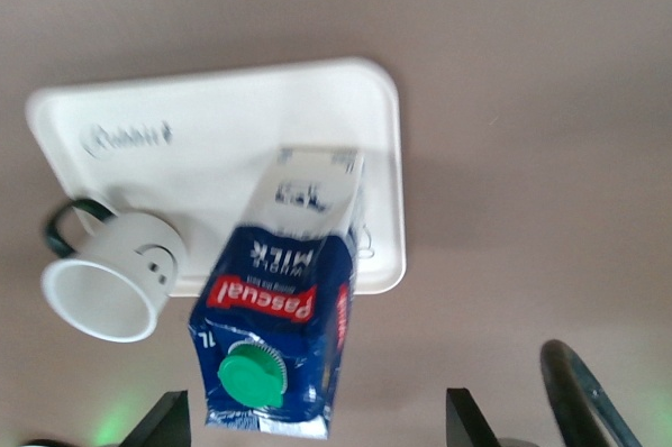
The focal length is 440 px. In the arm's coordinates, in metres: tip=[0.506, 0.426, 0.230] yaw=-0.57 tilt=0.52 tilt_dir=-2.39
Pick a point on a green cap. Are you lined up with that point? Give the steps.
Green cap: pixel (252, 371)
Going straight down, the gripper lands at: (369, 146)
Gap right in the image ≈ -0.040 m
Gap up in the image ≈ -0.033 m
Image right, in the arm's axes = (cos(yaw), sin(yaw)) = (cos(-0.57), sin(-0.57)) = (0.842, -0.540)
Image up, in the arm's axes = (-sin(yaw), cos(yaw)) = (0.540, 0.842)
Move = gap right × image right + gap up × image up = -0.040 × (0.842, -0.540) + (-0.033) × (0.540, 0.842) = (-0.052, -0.006) m
Goal = tip + move = (0.506, 0.426) + (-0.052, -0.006) = (0.454, 0.420) m
Distance to move = √((-0.052)² + (-0.006)²) = 0.052 m
Lined up (within 0.02 m)? 0.052 ≥ 0.02, so no
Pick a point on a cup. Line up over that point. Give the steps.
Cup: pixel (110, 286)
Going straight down, the gripper lands at: (369, 146)
Gap right in the image ≈ -0.240 m
Gap up in the image ≈ -0.134 m
Image right, in the arm's axes = (cos(yaw), sin(yaw)) = (cos(-0.57), sin(-0.57)) = (0.842, -0.540)
Image up, in the arm's axes = (-sin(yaw), cos(yaw)) = (0.540, 0.842)
Move = gap right × image right + gap up × image up = -0.240 × (0.842, -0.540) + (-0.134) × (0.540, 0.842) = (-0.274, 0.017) m
Goal = tip + move = (0.506, 0.426) + (-0.274, 0.017) = (0.232, 0.443) m
Distance to move = √((-0.274)² + 0.017²) = 0.275 m
Already lined up (within 0.02 m)? 0.275 ≥ 0.02, so no
